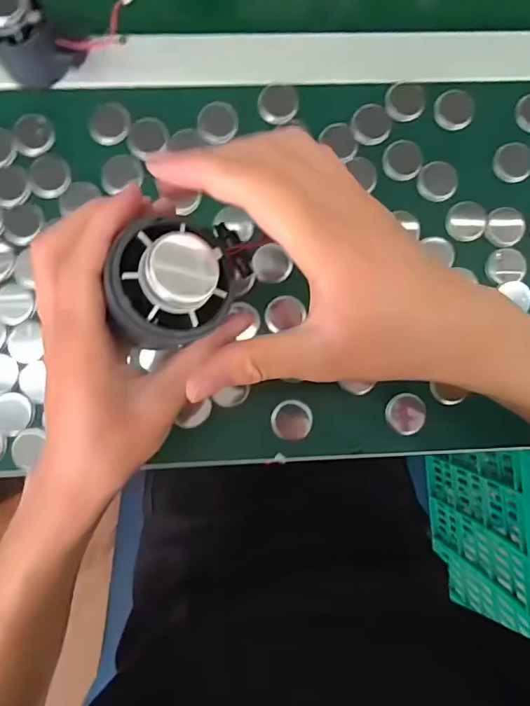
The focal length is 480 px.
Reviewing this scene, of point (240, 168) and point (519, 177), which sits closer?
point (240, 168)

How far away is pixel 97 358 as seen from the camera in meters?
0.206

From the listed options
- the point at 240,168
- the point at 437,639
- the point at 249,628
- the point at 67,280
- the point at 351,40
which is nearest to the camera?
the point at 240,168

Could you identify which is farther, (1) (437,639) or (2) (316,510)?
(2) (316,510)

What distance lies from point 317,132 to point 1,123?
0.805 ft

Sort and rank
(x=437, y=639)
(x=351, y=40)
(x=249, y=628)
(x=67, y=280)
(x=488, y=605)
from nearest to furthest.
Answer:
(x=67, y=280) → (x=351, y=40) → (x=437, y=639) → (x=249, y=628) → (x=488, y=605)

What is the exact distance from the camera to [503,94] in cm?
38.3

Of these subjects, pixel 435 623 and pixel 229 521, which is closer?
pixel 435 623

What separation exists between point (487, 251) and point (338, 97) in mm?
172

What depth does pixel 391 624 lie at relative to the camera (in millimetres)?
458

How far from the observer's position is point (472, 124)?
38.7 cm

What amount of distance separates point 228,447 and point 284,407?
2.05 inches

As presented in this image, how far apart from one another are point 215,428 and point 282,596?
23.5cm

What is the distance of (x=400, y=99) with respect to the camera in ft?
1.259

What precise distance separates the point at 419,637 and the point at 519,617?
460 millimetres

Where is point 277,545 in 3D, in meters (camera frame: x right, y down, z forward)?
(0.013, 0.204, 0.503)

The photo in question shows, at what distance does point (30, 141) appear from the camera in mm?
369

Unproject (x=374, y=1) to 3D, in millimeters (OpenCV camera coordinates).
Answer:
(240, -774, 1047)

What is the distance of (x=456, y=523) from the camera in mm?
996

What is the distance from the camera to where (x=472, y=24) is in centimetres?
99.0

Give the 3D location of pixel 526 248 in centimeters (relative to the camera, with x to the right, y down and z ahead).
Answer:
(21.1, -8.5, 38.4)

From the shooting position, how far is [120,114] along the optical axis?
0.373 m

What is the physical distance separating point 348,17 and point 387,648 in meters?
1.229
